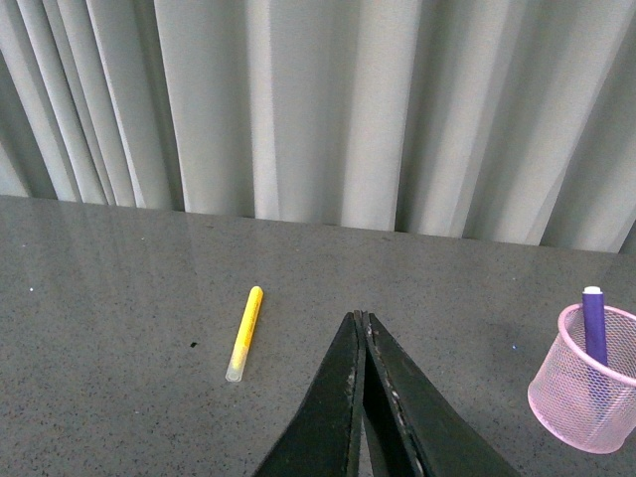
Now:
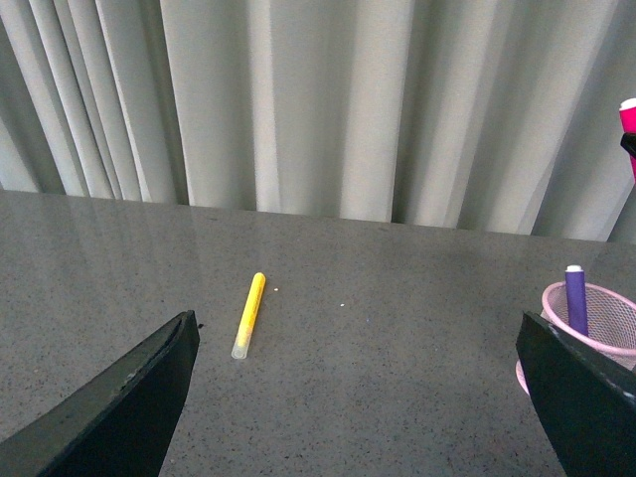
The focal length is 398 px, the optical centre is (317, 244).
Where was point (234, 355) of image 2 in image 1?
[228, 377]
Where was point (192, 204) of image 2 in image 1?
[188, 210]
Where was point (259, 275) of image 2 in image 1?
[257, 289]
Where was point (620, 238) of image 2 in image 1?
[632, 248]
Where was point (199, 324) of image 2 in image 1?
[192, 342]
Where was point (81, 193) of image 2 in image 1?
[73, 198]
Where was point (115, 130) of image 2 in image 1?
[108, 134]
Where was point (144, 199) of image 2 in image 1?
[138, 204]
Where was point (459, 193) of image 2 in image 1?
[465, 201]
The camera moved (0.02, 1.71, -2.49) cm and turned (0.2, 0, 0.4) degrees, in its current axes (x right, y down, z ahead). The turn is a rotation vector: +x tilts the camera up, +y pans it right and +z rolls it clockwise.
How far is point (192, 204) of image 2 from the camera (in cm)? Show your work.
Match in image 1: (188, 210)
Lens distortion: small
Without the rotation = (188, 210) rotated by (-0.2, 0, -0.4) degrees = (188, 212)
Disparity in y = 212 - 204 = 8 px, too small to triangulate
Estimated depth: about 70.5 cm
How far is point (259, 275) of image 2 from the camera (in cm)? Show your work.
Match in image 1: (257, 289)
Lens distortion: small
Without the rotation = (257, 289) rotated by (-0.2, 0, -0.4) degrees = (257, 291)
Disparity in y = 291 - 275 = 16 px
Pixels from centre = 291 - 244 = 47 px
Depth = (focal length * move down - pixels from centre * move ahead) / disparity = (398 * 1.71 - 47 * (-2.49)) / 16 = (680.58 - (-117.03)) / 16 = 797.61 / 16 = 49.9 cm
